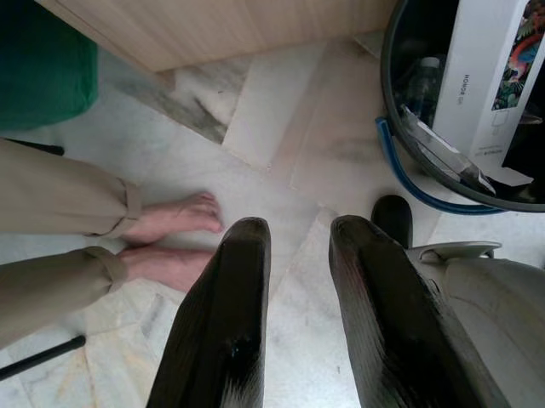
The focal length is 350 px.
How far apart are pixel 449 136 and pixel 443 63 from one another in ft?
0.327

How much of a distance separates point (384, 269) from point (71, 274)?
0.520m

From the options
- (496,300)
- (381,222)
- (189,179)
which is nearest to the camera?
(496,300)

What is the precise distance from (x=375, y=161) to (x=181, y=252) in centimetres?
39.6

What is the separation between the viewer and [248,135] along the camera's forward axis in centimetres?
65.8

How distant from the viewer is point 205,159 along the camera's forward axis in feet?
2.212

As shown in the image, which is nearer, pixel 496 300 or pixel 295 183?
pixel 496 300

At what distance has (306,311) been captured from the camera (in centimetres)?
63.4

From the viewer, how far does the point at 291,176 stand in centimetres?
64.7

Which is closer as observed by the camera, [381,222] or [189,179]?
[381,222]

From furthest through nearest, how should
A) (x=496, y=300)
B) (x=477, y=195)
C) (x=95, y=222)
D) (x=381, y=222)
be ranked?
(x=381, y=222)
(x=95, y=222)
(x=477, y=195)
(x=496, y=300)

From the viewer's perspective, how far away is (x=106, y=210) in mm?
465

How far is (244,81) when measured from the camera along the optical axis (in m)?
0.650

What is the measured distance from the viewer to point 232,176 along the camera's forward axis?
666 millimetres

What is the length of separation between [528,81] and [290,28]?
0.342 metres

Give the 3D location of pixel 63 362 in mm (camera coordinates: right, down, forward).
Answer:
(-459, 347, 734)

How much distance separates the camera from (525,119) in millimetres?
435

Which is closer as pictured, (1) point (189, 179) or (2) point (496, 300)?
(2) point (496, 300)

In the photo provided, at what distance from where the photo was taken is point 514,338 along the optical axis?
170mm

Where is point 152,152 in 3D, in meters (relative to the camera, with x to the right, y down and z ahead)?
(-0.250, -0.102, 0.695)

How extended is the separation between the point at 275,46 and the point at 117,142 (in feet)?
1.244

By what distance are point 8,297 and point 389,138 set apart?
49.5cm

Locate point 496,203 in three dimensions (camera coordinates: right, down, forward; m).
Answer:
(0.224, 0.001, 0.346)
